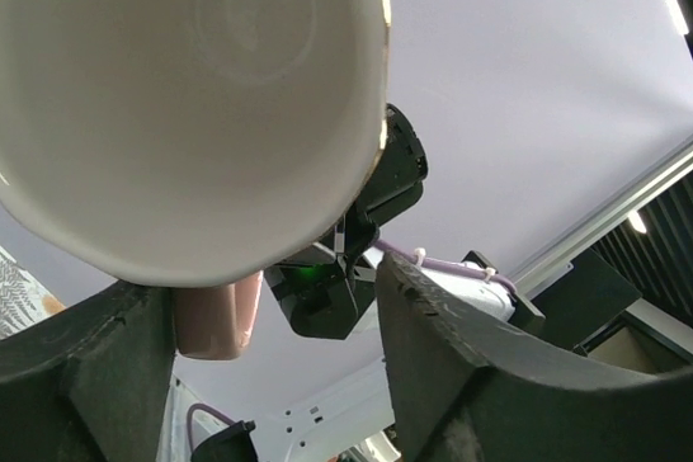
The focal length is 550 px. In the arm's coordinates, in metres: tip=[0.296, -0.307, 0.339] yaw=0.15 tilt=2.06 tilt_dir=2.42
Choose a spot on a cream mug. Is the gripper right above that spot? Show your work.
Cream mug: at (137, 112)
Where the gripper would land: (243, 286)
Error right in the image: about -0.053 m
Error up in the image: about -0.009 m (measured parallel to the ground, though from here the point appears above the landing spot)
Image right, in the arm's axes = (cos(yaw), sin(yaw)) = (cos(0.15), sin(0.15)) = (0.989, 0.149)
Image up, in the arm's axes = (-sin(yaw), cos(yaw)) = (-0.149, 0.989)
Move = error right * image right + error up * image up = -0.053 * (0.989, 0.149) + (-0.009) * (-0.149, 0.989) = (-0.051, -0.017) m
Goal = tip + move = (0.296, -0.307) + (-0.051, -0.017) = (0.245, -0.324) m
Length of the move = sqrt((-0.051)^2 + (-0.017)^2) = 0.054 m
Lined up (within 0.02 m)? 0.054 >= 0.02, so no
